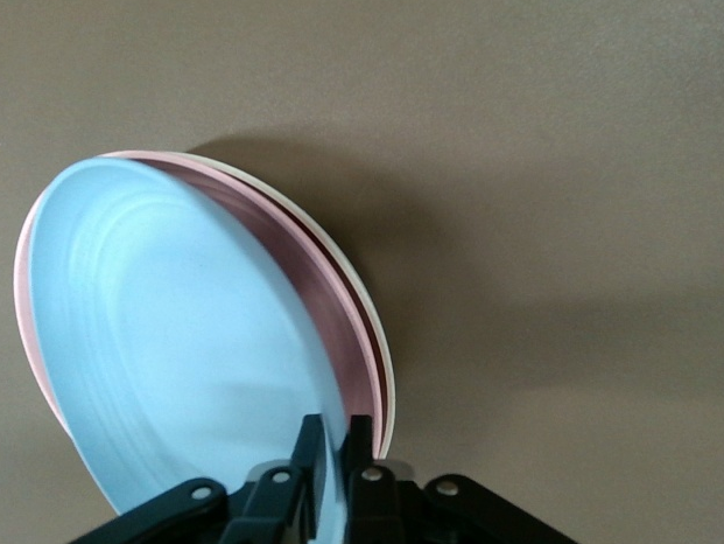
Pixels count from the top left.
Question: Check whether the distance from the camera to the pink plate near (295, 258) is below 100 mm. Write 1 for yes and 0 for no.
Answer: 0

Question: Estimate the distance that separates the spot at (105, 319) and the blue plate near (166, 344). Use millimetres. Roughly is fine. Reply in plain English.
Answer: The direct distance between the spot at (105, 319) and the blue plate near (166, 344) works out to 34 mm.

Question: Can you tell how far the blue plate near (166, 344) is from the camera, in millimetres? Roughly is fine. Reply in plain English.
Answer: The blue plate near (166, 344) sits 205 mm from the camera.

